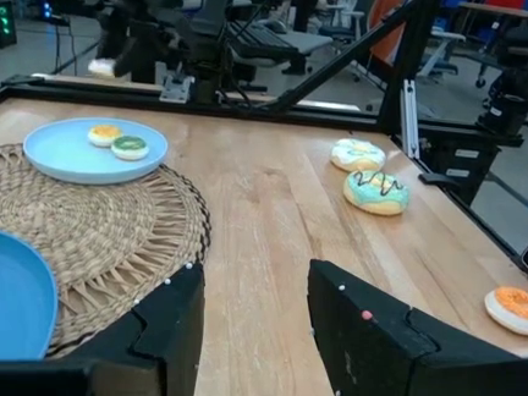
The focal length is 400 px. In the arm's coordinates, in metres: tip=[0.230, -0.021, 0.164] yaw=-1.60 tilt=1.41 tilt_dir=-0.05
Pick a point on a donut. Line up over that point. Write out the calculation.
Donut: at (518, 309)
Where the gripper would land: below the image
Gap right in the image ≈ 0.271 m
Gap up in the image ≈ 0.164 m
Image right, in the arm's axes = (cos(yaw), sin(yaw)) = (cos(-1.60), sin(-1.60)) = (-0.029, -1.000)
Image up, in the arm's axes = (-sin(yaw), cos(yaw)) = (1.000, -0.029)
Move = gap right · image right + gap up · image up = 0.271 · (-0.029, -1.000) + 0.164 · (1.000, -0.029) = (0.156, -0.276) m
Goal = tip + move = (0.230, -0.021) + (0.156, -0.276) = (0.386, -0.297) m
Length of the move = √(0.156² + (-0.276)²) = 0.317 m
Already lined up (within 0.02 m)? 0.317 ≥ 0.02, so no
